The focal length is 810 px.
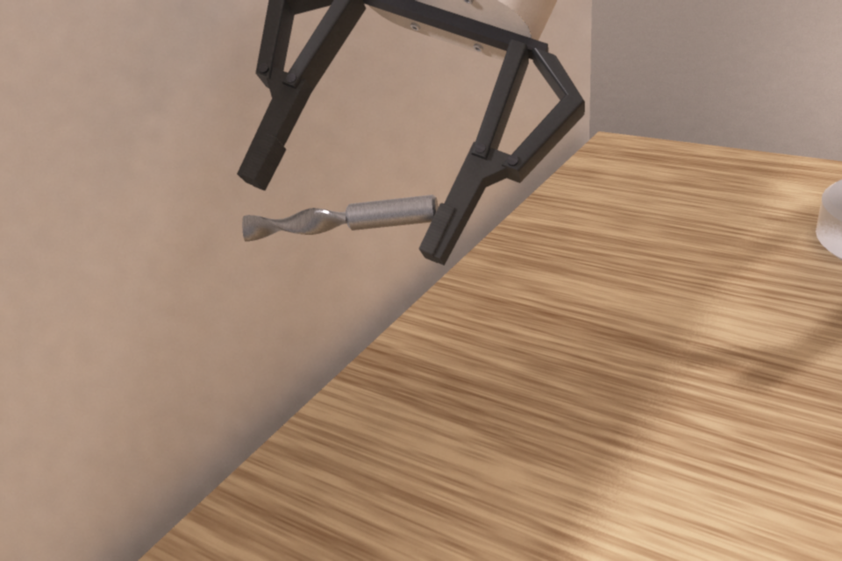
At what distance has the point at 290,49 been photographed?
0.443m

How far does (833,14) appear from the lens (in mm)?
3690

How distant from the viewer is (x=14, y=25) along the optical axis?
31.0 centimetres

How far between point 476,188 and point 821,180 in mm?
482

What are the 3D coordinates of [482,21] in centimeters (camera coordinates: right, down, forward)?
(2.8, -11.6, 36.3)

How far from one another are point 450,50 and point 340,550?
358 mm

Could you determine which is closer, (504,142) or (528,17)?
(528,17)

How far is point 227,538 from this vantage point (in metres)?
0.412

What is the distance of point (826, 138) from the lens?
2.511 metres

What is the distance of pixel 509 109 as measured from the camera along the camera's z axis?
1.170 feet

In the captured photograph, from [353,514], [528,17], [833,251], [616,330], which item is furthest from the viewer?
[833,251]

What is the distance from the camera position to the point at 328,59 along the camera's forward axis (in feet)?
1.252

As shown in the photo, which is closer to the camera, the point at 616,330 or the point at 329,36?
the point at 329,36

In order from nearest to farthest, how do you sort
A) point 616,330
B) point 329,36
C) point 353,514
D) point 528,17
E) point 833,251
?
point 528,17
point 329,36
point 353,514
point 616,330
point 833,251

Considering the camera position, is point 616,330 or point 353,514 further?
point 616,330

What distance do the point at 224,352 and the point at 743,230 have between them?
416mm

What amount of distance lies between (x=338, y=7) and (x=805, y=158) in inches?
21.07

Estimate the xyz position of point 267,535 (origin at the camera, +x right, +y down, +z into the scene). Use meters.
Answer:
(-0.078, 0.129, 0.411)

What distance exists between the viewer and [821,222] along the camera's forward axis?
0.599m

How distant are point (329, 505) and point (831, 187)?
0.444 m

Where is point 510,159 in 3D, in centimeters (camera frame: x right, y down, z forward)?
(3.8, -5.1, 33.9)

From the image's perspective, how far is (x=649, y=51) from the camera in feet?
11.334

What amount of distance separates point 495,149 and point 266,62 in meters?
0.116
